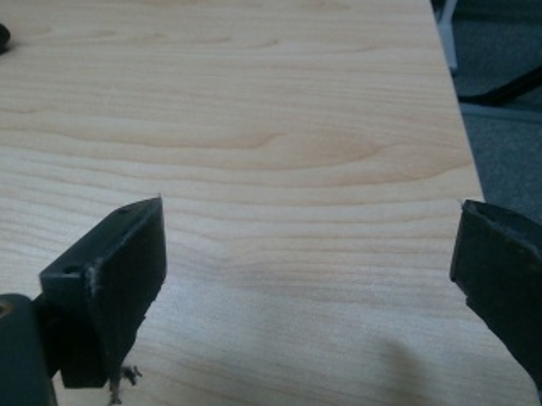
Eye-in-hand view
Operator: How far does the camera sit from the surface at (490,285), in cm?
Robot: 7.9 cm.
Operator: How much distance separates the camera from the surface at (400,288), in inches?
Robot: 5.1 in.
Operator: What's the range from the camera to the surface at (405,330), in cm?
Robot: 11.9 cm.
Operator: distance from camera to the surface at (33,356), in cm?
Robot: 5.0 cm.
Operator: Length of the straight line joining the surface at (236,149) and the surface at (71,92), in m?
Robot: 0.112 m.
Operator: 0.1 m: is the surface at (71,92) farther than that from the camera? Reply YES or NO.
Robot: YES.
